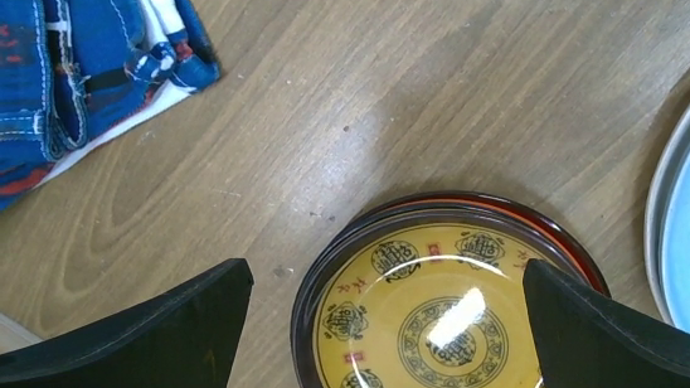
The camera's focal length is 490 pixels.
Q: Estimate how far from the lens the blue-red-white cloth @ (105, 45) is. (Unit: cm)
A: 23.7
Q: lateral offset of the blue-red-white cloth from the end effector's fingertips. (Unit: cm)
A: left 14.0
